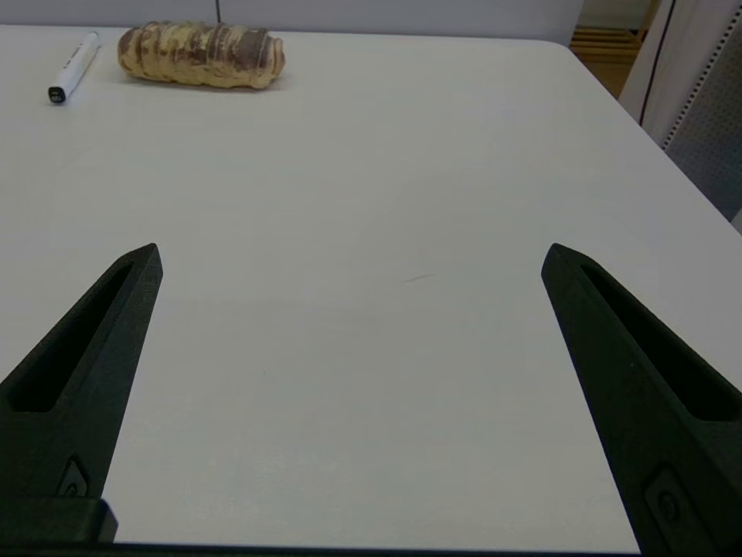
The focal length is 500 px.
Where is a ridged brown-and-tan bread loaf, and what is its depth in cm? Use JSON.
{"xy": [188, 52], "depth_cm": 44.7}
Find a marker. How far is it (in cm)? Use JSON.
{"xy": [71, 72], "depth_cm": 47.0}
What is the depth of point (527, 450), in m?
0.208
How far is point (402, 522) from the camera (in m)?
0.187
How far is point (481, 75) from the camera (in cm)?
51.0
